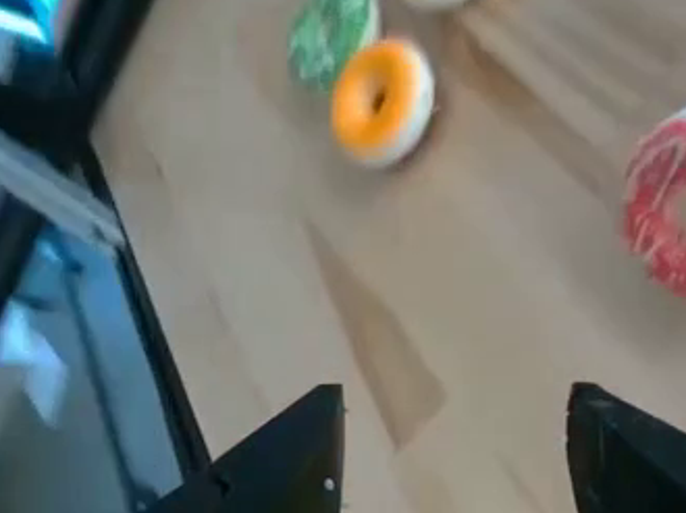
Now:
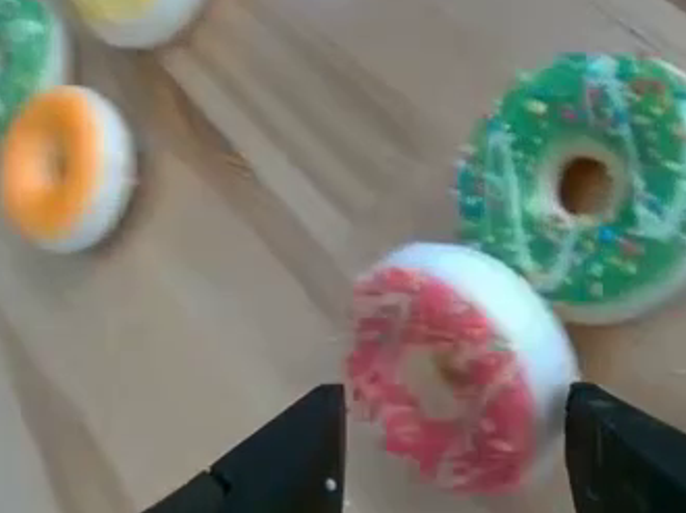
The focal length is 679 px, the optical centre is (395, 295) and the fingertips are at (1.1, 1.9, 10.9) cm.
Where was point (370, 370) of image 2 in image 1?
[645, 210]
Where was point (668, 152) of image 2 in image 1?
out of view
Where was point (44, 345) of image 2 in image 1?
[351, 246]
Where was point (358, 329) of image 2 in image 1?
[638, 176]
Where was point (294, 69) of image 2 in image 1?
[571, 9]
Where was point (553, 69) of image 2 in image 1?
out of view
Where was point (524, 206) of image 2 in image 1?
out of view
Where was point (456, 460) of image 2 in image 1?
out of view
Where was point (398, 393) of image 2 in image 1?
[667, 226]
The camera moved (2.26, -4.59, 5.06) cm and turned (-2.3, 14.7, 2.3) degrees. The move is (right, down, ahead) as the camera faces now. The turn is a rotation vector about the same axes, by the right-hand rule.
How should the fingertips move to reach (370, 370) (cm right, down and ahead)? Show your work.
Match in image 1: (645, 210)
Lens distortion: small
Corrected for the turn = (645, 210) rotated by (2.3, -14.7, -2.3) degrees = (458, 182)
Shift in y = 182 - 370 = -188 px
Pixels from centre = 182 - 295 = -113 px
Depth = (focal length × move down - pixels from centre × move ahead) / shift = (679 × (-4.59) - (-113) × 5.06) / (-188) = (-3116.61 - (-571.78)) / (-188) = -2544.83 / (-188) = 13.5 cm
Right of the camera = (x - centre x) × depth / focal length = (370 - 395) × 13.5 / 679 = -0.5 cm
Down from the camera = (y - centre y) × depth / focal length = (370 - 295) × 13.5 / 679 = 1.5 cm
Offset = (right, down, depth) - fingertips = (-0.5, 1.5, 13.5) - (1.1, 1.9, 10.9) = (-1.6, -0.4, 2.6) cm
Between the fingers? no
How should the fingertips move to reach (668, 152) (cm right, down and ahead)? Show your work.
Match in image 1: out of view, so can't triangulate
Depth by eye ≈ 11.4 cm
Right of the camera = (x - centre x) × depth / focal length = (668 - 395) × 11.4 / 679 = 4.6 cm
Down from the camera = (y - centre y) × depth / focal length = (152 - 295) × 11.4 / 679 = -2.4 cm
Offset = (right, down, depth) - fingertips = (4.6, -2.4, 11.4) - (1.1, 1.9, 10.9) = (3.5, -4.3, 0.5) cm
Between the fingers? no
